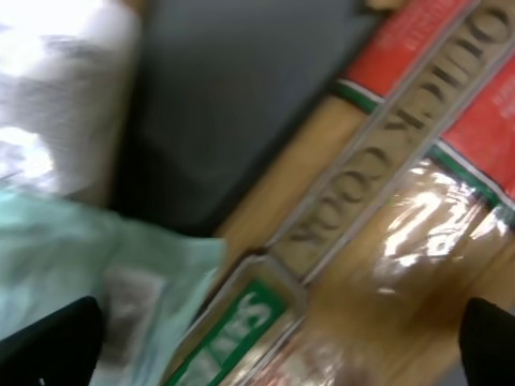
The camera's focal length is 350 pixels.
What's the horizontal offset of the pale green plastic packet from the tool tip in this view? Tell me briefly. Something like 71 millimetres to the left.
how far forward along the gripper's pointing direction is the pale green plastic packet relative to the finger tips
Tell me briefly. 12 millimetres.
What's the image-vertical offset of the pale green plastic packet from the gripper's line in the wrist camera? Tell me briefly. That's 13 millimetres up, gripper frame.
